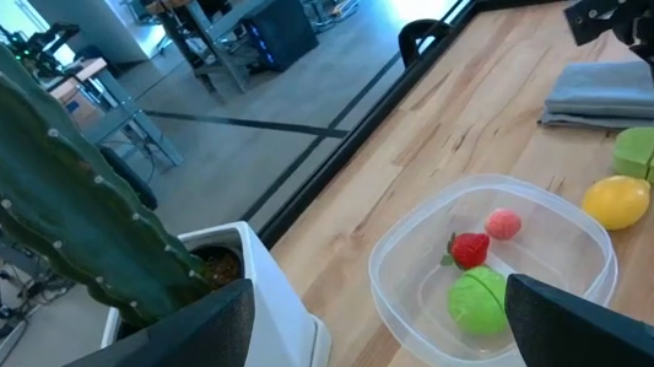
Q1. With respect to the pink toy located at column 502, row 225, does a rightward slide of the gripper in the camera image move it away from it or toward it?
A1. Toward it

Q2. If a scanner swept across the photo starting from its right edge, which would it reach first, the lemon located at column 616, row 198 or the pink toy located at column 502, row 225?
A2. The lemon

Q3. In the camera's image, would moving the small red strawberry located at column 469, row 244 straight to the left head it toward the lemon located at column 616, row 198?
A3. No

